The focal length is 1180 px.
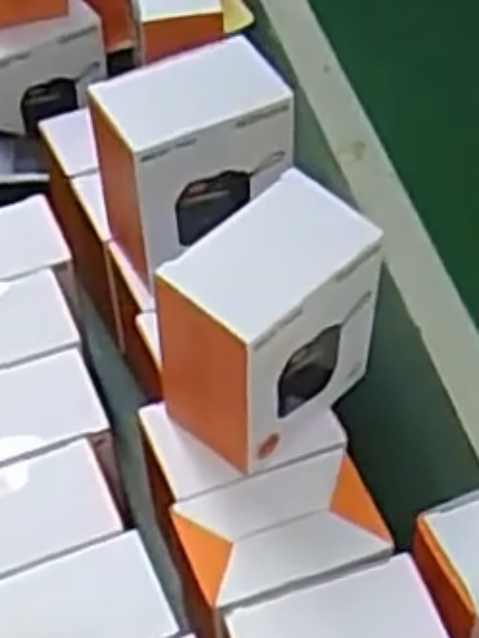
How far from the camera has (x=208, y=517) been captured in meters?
0.611

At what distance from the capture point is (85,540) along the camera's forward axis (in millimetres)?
604

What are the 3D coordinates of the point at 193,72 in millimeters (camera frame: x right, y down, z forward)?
(-26, -139, 665)

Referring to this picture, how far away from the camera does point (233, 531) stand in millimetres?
606

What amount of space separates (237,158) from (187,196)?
0.120ft

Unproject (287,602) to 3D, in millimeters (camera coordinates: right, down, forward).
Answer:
(24, 138, 575)

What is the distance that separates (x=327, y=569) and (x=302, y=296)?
14.0 centimetres

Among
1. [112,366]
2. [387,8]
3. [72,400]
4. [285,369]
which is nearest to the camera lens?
[285,369]

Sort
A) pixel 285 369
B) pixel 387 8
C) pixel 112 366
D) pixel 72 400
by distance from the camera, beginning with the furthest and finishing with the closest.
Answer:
pixel 387 8 → pixel 112 366 → pixel 72 400 → pixel 285 369

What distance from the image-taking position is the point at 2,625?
22.86 inches

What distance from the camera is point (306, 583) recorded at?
581 millimetres

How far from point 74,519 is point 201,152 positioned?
20.8 cm

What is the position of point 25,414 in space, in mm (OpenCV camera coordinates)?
(-118, 53, 658)

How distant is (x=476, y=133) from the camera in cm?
124.4

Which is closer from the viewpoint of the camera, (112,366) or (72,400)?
(72,400)

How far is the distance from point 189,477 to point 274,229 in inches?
5.76

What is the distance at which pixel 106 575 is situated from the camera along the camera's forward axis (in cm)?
59.5

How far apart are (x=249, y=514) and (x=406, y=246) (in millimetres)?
391

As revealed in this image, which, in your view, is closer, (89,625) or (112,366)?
(89,625)

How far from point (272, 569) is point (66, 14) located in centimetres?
48.0

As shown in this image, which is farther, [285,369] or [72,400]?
[72,400]

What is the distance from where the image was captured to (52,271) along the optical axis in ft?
2.404

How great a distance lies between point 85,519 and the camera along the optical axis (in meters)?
0.610
